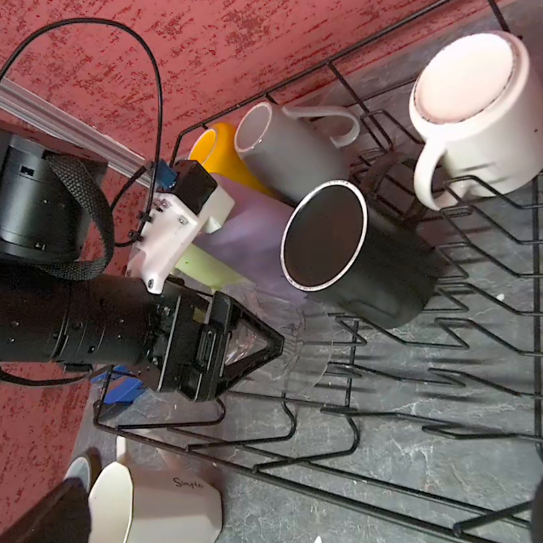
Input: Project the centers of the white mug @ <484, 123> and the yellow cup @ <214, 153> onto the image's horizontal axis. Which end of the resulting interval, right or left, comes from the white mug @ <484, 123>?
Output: right
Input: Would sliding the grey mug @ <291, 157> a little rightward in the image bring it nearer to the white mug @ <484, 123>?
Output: yes
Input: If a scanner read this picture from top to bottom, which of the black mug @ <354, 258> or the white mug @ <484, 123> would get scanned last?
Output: the black mug
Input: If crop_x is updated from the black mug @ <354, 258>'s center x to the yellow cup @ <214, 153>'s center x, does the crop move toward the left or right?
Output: left
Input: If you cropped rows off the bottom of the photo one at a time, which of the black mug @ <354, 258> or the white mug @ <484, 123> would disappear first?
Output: the black mug
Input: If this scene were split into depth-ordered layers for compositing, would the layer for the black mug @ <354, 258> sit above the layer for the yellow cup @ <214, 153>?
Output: yes
